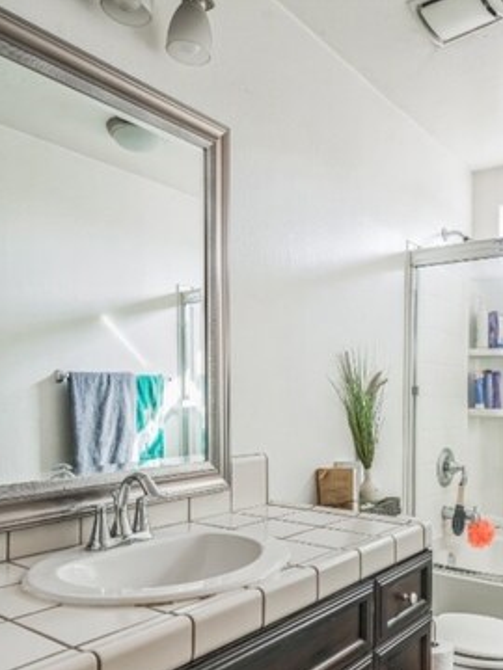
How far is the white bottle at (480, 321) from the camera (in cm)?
285.7
